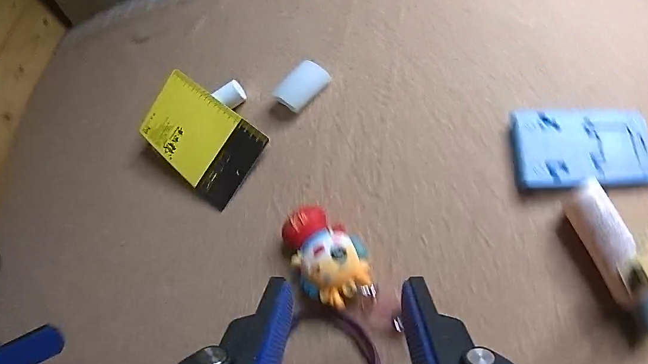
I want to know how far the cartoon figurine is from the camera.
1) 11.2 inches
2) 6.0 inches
2
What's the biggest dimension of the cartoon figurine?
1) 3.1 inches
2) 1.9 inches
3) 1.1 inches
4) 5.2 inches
2
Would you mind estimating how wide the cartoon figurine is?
1.2 inches.
